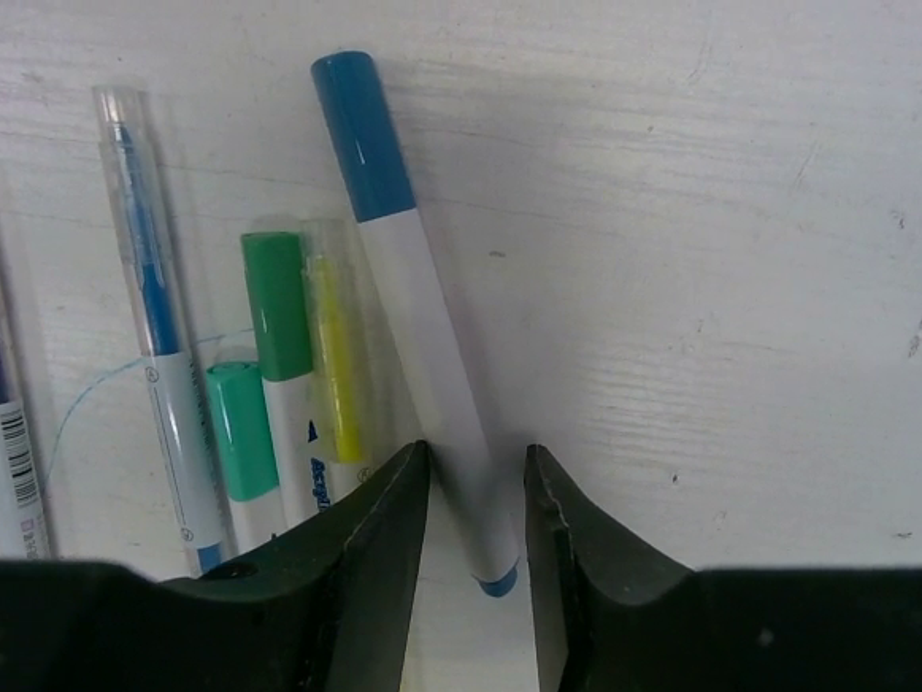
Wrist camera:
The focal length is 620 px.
The teal-capped marker located at column 238, row 416 lies at roughly 5 inches from the camera.
A ruler laid along the blue-capped marker located at column 348, row 83 would read about 5 inches.
The depth at the yellow highlighter is 5 inches.
